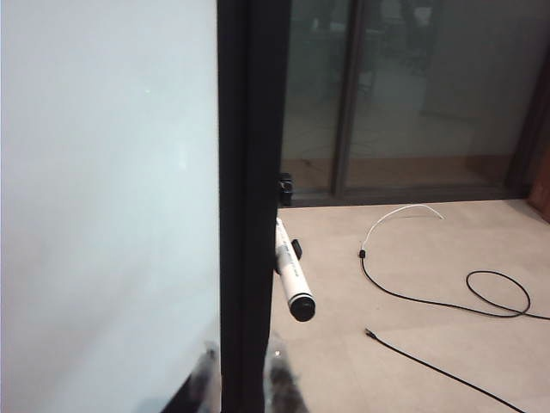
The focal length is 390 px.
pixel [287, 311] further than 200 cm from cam No
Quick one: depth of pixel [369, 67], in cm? 186.1 cm
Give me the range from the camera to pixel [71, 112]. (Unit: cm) 21.3 cm
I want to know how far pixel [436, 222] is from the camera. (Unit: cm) 210.5 cm
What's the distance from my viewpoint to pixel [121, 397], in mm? 315 mm
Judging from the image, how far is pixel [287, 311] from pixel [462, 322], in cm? 64.2 cm
